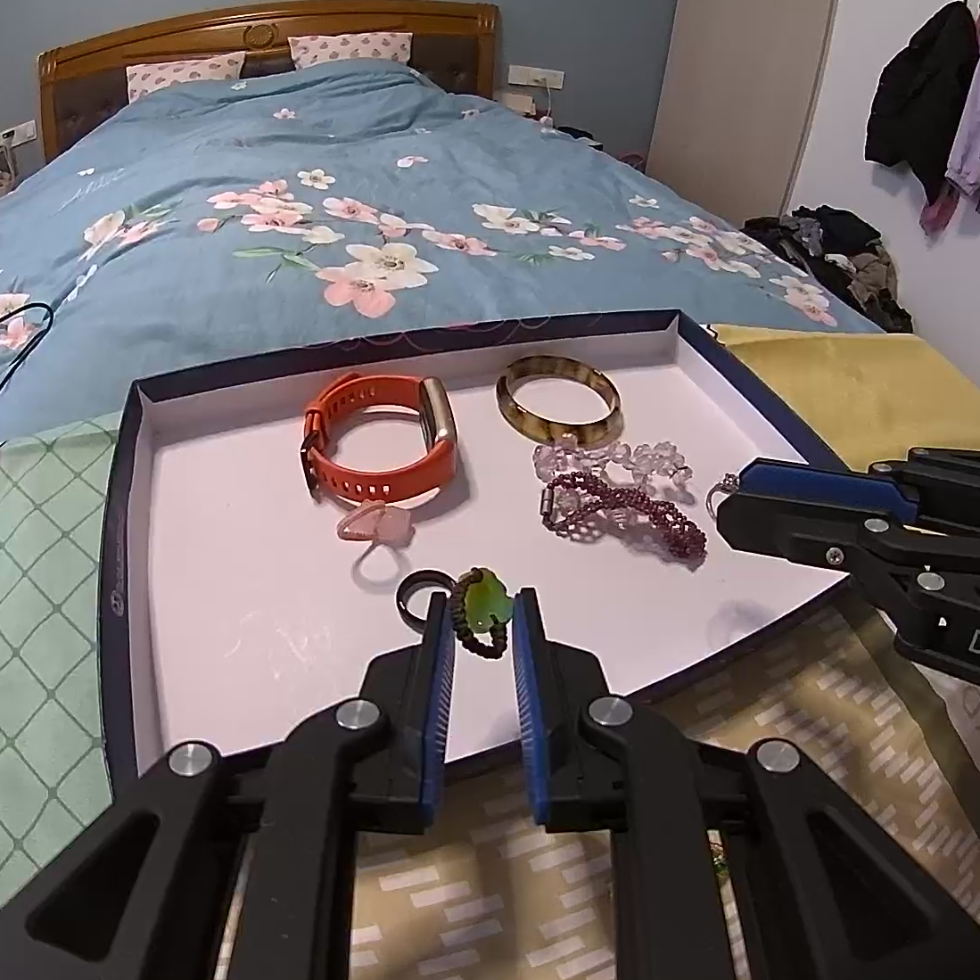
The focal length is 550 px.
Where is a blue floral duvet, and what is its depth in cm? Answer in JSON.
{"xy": [313, 232], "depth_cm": 53.5}
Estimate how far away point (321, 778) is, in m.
0.065
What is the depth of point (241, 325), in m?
0.407
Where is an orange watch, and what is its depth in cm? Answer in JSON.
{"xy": [375, 446], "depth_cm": 23.7}
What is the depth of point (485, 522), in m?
0.213
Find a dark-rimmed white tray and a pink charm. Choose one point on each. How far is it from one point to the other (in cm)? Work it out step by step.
Dark-rimmed white tray: at (135, 517), depth ~ 18.0 cm
Pink charm: at (371, 526), depth ~ 19.6 cm
Difference across the image ~ 9.3 cm
Depth difference = 19.6 - 18.0 = 1.6 cm
Total distance = sqrt(difference across the image**2 + depth difference**2) = sqrt(9.3**2 + 1.6**2) = 9.4 cm
